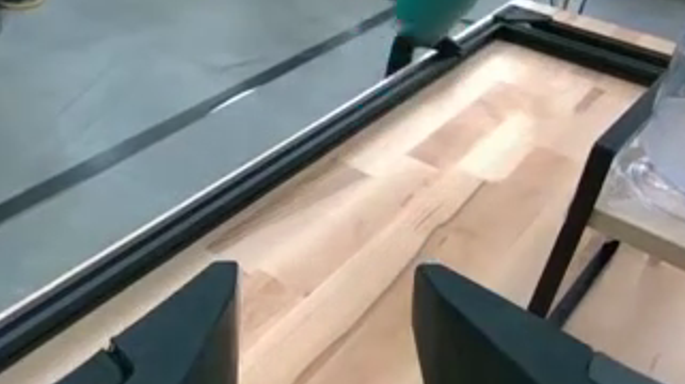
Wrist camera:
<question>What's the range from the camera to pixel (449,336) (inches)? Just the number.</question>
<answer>3.6</answer>
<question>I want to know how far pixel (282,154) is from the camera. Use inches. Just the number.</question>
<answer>23.9</answer>
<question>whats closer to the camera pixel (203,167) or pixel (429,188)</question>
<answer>pixel (429,188)</answer>
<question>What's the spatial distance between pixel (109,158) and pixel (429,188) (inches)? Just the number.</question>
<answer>62.5</answer>
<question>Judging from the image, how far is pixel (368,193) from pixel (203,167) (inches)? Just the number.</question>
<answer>59.1</answer>
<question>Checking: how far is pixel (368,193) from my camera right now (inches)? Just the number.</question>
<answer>23.4</answer>
